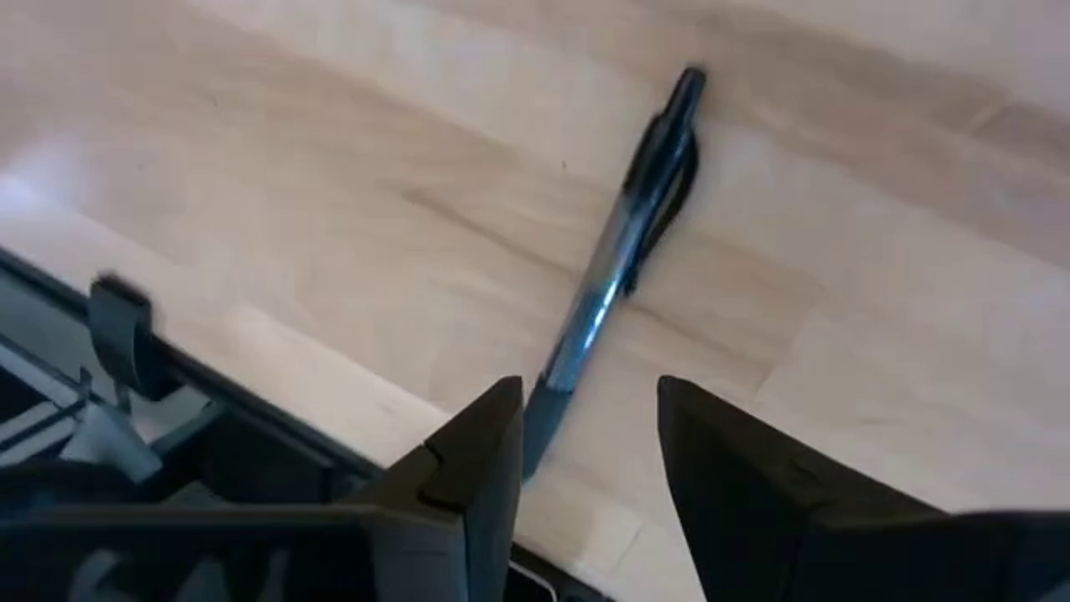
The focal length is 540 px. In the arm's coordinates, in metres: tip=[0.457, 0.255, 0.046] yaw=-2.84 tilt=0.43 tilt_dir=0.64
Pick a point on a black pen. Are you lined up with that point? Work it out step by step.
Black pen: pixel (622, 258)
Going straight down, the gripper lands at: (637, 309)
Offset right in the picture ≈ -0.005 m
Offset up in the picture ≈ 0.015 m
Picture right, in the arm's axes = (cos(yaw), sin(yaw)) = (cos(-2.84), sin(-2.84)) = (-0.955, -0.297)
Picture up, in the arm's axes = (-sin(yaw), cos(yaw)) = (0.297, -0.955)
Move = offset right × picture right + offset up × picture up = -0.005 × (-0.955, -0.297) + 0.015 × (0.297, -0.955) = (0.009, -0.013) m
New position = tip + move = (0.457, 0.255) + (0.009, -0.013) = (0.466, 0.242) m
Length of the move = √(0.009² + (-0.013)²) = 0.016 m
Lined up (within 0.02 m)? 0.016 < 0.02, so yes
